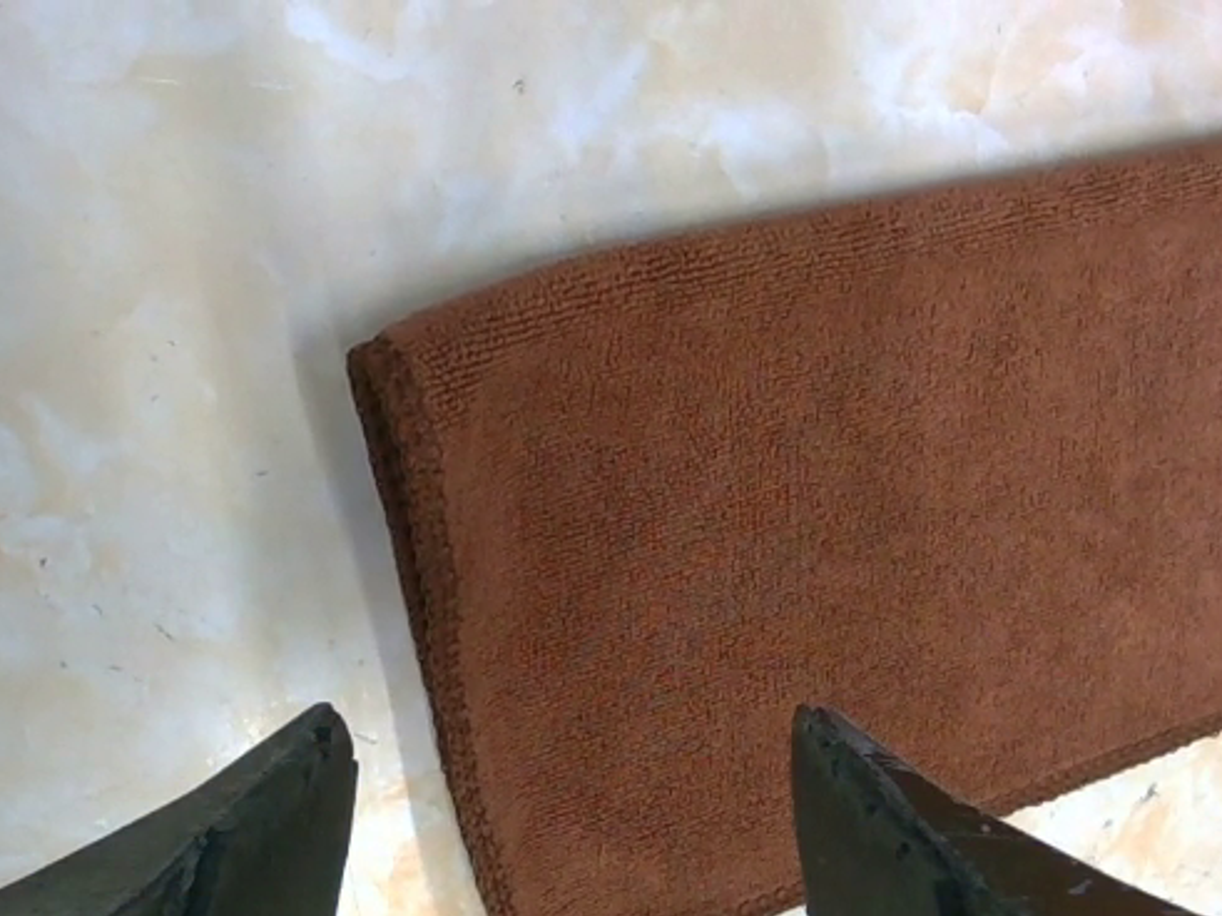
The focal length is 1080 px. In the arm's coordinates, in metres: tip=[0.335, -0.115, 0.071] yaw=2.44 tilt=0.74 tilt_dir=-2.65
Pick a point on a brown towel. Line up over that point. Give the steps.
Brown towel: at (1031, 461)
Spot straight below the gripper: (482, 652)
Offset right in the image ≈ 0.125 m
Offset up in the image ≈ 0.032 m
Image right, in the arm's axes = (cos(yaw), sin(yaw)) = (cos(2.44), sin(2.44)) = (-0.764, 0.645)
Image up, in the arm's axes = (-sin(yaw), cos(yaw)) = (-0.645, -0.764)
Move = offset right × image right + offset up × image up = 0.125 × (-0.764, 0.645) + 0.032 × (-0.645, -0.764) = (-0.116, 0.056) m
Target = tip + move = (0.335, -0.115) + (-0.116, 0.056) = (0.219, -0.059) m
Distance to move = √((-0.116)² + 0.056²) = 0.129 m
Lined up to begin with (within 0.02 m)? 0.129 ≥ 0.02, so no
